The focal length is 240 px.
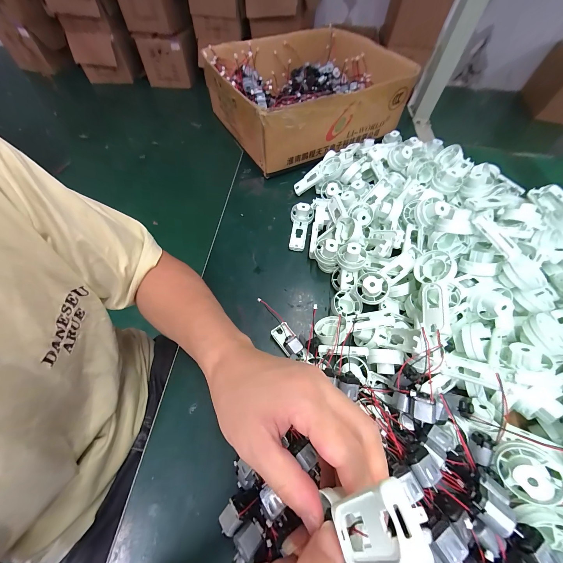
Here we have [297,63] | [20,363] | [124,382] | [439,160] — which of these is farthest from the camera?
[297,63]

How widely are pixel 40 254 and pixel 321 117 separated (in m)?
0.45

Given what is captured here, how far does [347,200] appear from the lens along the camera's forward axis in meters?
0.38

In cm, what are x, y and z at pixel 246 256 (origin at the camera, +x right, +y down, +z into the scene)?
(-5.5, -3.9, 37.9)

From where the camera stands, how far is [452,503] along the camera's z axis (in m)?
0.17

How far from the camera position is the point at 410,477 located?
0.17 m

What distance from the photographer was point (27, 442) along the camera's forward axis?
0.20 m

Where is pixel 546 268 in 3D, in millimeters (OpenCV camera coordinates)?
(336, -16, 301)

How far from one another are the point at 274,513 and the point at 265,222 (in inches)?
14.65

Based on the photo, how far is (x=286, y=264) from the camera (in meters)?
0.38

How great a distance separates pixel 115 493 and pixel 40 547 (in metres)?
0.07

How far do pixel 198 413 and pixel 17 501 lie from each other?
0.16 m

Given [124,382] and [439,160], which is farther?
[439,160]

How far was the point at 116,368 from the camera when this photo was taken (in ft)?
0.98

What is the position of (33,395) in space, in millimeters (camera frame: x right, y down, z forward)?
(-205, 95, 197)

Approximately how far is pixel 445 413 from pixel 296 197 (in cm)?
38.6

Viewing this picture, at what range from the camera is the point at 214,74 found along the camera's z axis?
0.47 metres

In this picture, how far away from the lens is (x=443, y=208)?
0.30m

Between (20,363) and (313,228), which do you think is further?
(313,228)

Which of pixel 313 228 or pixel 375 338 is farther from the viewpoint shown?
pixel 313 228

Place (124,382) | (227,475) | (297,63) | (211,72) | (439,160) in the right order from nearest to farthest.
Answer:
1. (227,475)
2. (124,382)
3. (439,160)
4. (211,72)
5. (297,63)

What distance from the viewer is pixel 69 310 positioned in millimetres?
234

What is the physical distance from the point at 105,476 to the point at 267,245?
386mm
